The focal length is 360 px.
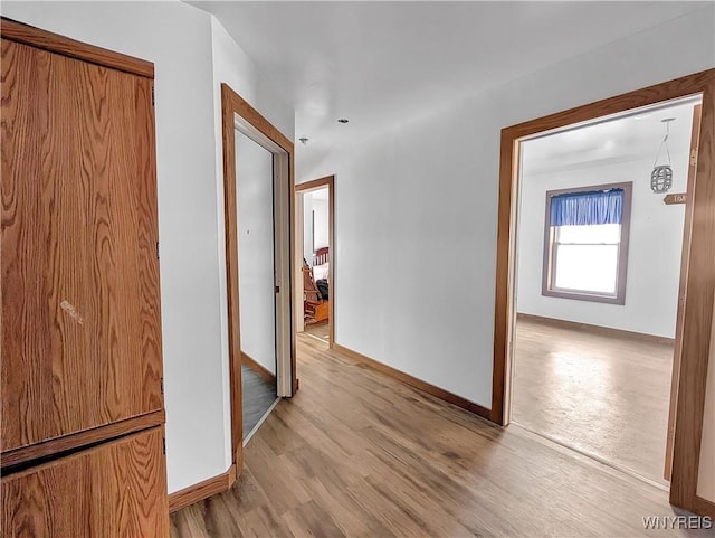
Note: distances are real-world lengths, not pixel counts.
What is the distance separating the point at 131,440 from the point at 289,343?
1758mm

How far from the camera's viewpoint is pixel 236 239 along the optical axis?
2.02 meters

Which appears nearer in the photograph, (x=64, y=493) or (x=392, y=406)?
(x=64, y=493)

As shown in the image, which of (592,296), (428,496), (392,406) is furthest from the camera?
(592,296)

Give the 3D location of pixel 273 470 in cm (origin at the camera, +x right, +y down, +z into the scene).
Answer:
(-50, 119, 212)

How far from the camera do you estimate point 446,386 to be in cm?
304

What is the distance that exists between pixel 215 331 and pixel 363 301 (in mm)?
2286

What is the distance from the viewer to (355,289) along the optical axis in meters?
4.09

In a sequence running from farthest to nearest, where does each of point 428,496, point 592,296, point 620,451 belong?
point 592,296 > point 620,451 > point 428,496

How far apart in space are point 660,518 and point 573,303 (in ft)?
14.6

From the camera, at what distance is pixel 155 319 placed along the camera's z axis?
4.31ft

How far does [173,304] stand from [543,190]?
606 centimetres

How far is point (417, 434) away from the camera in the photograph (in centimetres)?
252

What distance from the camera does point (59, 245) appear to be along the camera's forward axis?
110cm

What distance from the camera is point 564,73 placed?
86.4 inches

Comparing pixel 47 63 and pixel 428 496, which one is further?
pixel 428 496

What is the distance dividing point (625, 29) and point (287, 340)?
294cm

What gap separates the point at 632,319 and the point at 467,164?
400 centimetres

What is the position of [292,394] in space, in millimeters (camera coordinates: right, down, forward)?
(-568, 1088, 3117)

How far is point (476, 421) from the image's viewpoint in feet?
8.87

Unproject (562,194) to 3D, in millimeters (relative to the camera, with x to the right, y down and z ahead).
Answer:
(3282, -1199, 5742)

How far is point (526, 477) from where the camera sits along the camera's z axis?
6.79 ft

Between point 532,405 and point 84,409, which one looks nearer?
point 84,409
